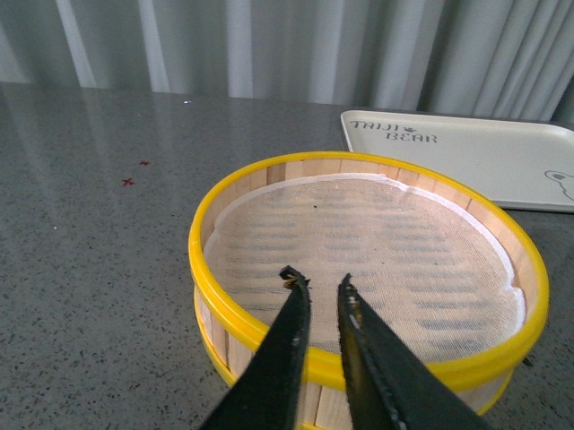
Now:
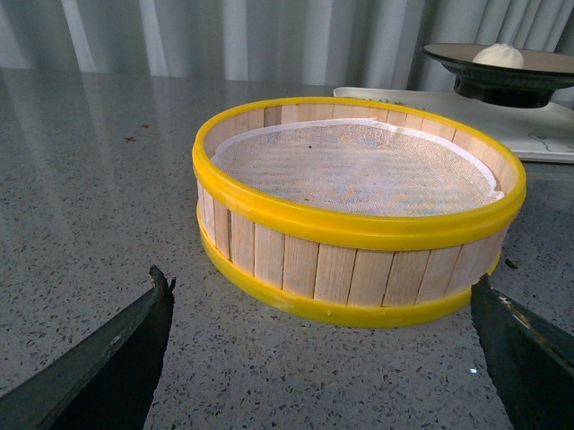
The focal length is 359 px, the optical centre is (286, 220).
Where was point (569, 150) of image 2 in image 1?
out of view
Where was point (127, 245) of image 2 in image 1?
[121, 334]
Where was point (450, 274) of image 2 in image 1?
hidden
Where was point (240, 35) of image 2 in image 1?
[245, 52]
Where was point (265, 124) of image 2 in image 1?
[267, 182]
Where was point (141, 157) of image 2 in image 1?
[138, 206]
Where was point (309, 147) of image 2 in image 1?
[315, 207]
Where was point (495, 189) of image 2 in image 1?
[513, 283]
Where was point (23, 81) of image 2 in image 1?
[22, 99]
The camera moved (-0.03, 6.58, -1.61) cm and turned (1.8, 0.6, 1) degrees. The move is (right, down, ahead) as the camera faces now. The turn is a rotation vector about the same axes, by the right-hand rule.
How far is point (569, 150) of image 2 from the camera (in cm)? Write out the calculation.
In image 1: out of view, so can't triangulate
Depth by eye ≈ 45.5 cm
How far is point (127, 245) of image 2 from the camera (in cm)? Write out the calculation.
In image 1: (121, 334)
Lens distortion: small
With the camera's turn undone = (121, 334) rotated by (-1.8, -0.6, -1) degrees = (117, 350)
Parallax in y = 350 − 245 = 105 px
Pixels from centre = 350 − 220 = 130 px
Depth = (focal length × move down − pixels from centre × move ahead) ÷ parallax = (359 × 6.58 − 130 × (-1.61)) ÷ 105 = (2362.22 − (-209.3)) ÷ 105 = 2571.52 ÷ 105 = 24.5 cm
